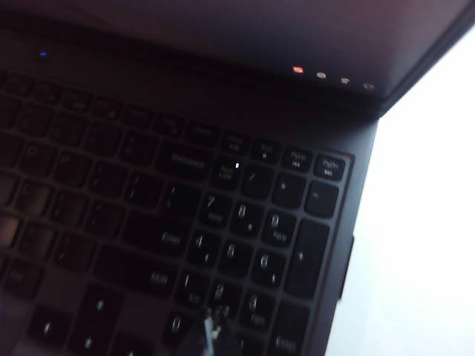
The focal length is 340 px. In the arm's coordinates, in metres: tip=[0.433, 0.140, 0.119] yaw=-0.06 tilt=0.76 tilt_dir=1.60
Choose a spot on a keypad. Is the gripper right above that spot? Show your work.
Keypad: pixel (245, 253)
Spot straight below the gripper: (234, 284)
Error right in the picture ≈ 0.004 m
Error up in the picture ≈ 0.013 m
Picture right, in the arm's axes = (cos(yaw), sin(yaw)) = (cos(-0.06), sin(-0.06)) = (0.998, -0.060)
Picture up, in the arm's axes = (-sin(yaw), cos(yaw)) = (0.060, 0.998)
Move = error right · picture right + error up · picture up = 0.004 · (0.998, -0.060) + 0.013 · (0.060, 0.998) = (0.005, 0.013) m
New position = tip + move = (0.433, 0.140) + (0.005, 0.013) = (0.438, 0.153) m
Distance to move = √(0.005² + 0.013²) = 0.014 m
Lined up (within 0.02 m)? 0.014 < 0.02, so yes
